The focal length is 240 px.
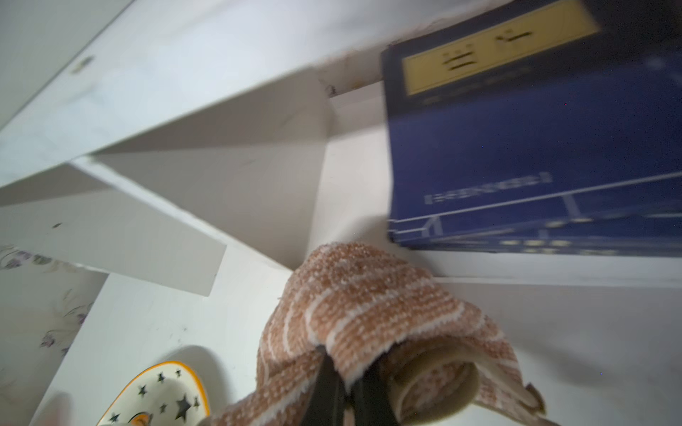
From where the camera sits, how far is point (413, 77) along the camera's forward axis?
154mm

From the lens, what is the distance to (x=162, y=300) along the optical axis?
0.384 metres

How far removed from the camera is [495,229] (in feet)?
0.343

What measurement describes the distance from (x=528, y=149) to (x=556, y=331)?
0.536 feet

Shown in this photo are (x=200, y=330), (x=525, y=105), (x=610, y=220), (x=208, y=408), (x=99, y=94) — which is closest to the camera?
(x=99, y=94)

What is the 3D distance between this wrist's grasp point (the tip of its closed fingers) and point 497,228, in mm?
81

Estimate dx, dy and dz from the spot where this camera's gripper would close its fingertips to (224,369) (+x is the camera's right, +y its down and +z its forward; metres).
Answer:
(-0.142, 0.126, 0.192)

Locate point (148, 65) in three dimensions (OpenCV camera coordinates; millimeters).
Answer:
(-41, -29, 51)

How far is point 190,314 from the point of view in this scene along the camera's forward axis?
0.348 m

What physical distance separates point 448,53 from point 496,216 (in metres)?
0.105

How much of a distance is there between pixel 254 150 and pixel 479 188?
11.5cm

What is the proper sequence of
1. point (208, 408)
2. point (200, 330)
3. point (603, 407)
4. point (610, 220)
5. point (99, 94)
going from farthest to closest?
point (200, 330), point (208, 408), point (603, 407), point (610, 220), point (99, 94)

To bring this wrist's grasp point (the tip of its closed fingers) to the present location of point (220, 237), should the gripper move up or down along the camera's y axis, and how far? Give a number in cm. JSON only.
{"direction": "up", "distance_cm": 3.9}

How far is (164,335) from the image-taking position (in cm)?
35.0

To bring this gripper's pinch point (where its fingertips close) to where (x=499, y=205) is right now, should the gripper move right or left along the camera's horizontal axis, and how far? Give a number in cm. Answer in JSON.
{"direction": "right", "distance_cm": 6.9}

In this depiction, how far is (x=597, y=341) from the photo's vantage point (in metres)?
0.178

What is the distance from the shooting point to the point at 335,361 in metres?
0.072

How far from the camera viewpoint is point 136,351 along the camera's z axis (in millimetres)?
358

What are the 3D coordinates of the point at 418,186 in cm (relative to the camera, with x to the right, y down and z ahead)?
(4.0, -1.2, 12.3)

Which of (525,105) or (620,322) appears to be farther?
(620,322)

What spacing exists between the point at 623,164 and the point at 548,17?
9.3 cm

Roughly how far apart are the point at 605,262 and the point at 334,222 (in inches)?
5.37

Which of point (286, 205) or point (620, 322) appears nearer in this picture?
point (286, 205)

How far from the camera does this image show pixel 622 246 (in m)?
0.095

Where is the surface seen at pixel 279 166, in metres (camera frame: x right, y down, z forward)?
(-0.039, -0.026, 0.148)

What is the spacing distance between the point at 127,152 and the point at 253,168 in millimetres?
55

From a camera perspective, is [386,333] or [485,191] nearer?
[386,333]
